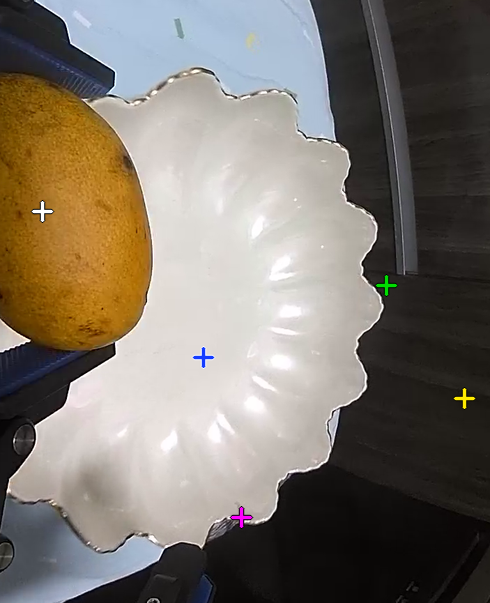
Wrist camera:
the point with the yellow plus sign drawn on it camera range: 0.60 meters
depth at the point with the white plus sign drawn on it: 0.08 meters
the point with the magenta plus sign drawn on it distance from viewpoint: 0.27 meters
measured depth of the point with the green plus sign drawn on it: 0.66 meters
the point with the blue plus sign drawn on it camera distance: 0.30 meters
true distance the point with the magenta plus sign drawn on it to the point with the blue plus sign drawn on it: 0.12 meters
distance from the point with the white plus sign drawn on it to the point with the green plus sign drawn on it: 0.64 meters
